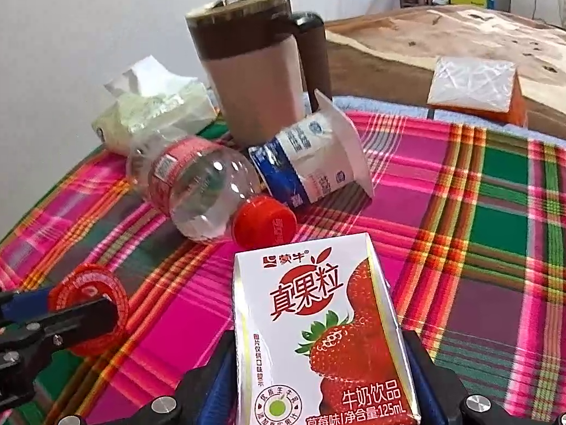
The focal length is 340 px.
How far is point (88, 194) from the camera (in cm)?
28.7
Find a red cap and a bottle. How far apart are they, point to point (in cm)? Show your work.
Red cap: pixel (264, 221), depth ≈ 15.9 cm
Bottle: pixel (203, 184), depth ≈ 17.5 cm
Offset in the image plane ≈ 4.3 cm
Depth offset = 17.5 − 15.9 = 1.6 cm
Distance = √(offset in the image plane² + depth offset²) = √(4.3² + 1.6²) = 4.6 cm
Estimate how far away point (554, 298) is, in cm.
14.4
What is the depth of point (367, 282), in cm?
10.7
